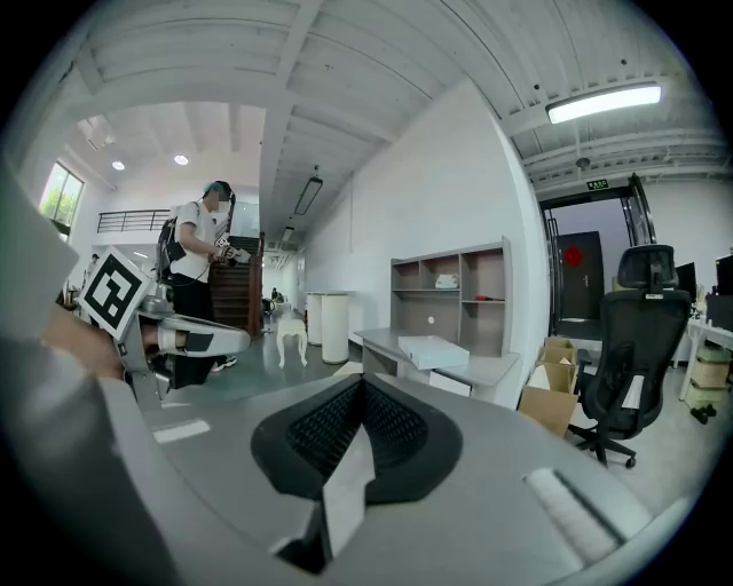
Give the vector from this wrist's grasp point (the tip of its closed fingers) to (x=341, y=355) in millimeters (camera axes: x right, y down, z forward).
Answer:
(-242, 631, 1631)

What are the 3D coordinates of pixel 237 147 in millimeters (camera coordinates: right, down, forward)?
(-3227, -3604, 3025)

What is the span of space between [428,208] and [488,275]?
0.690 metres

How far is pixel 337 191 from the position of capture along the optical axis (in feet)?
9.405

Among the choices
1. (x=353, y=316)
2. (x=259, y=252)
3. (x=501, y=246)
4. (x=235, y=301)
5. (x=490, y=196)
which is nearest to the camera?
(x=501, y=246)

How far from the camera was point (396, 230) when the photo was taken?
156.6cm

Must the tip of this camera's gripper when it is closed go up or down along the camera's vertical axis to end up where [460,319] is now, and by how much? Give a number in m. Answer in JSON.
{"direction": "down", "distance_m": 0.118}

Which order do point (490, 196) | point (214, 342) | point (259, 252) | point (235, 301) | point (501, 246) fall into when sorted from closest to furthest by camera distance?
point (214, 342) < point (501, 246) < point (490, 196) < point (235, 301) < point (259, 252)

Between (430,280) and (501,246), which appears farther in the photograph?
(430,280)

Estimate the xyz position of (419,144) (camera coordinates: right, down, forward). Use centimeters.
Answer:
(48.9, -131.9, 127.1)

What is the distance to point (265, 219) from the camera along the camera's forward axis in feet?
11.055

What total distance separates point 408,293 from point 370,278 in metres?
0.599

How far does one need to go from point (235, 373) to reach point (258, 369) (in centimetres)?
22.5

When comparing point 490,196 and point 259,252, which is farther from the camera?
point 259,252

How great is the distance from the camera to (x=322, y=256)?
3.344m

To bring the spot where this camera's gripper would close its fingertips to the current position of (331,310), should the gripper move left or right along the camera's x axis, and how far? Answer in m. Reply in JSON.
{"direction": "left", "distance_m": 0.336}

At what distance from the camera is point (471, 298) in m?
0.963

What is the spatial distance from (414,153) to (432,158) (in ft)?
0.849

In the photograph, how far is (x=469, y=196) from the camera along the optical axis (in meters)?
0.958

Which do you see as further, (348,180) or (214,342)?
(348,180)

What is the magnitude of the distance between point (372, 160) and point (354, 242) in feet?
3.591

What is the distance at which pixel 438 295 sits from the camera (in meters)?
1.188

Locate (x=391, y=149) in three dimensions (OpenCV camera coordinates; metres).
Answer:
(0.281, -1.565, 1.615)

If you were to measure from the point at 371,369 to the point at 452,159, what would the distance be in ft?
5.654

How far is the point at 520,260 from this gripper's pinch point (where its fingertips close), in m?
1.049

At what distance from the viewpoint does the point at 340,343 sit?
1.738 meters

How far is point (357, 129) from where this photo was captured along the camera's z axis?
5.217 feet
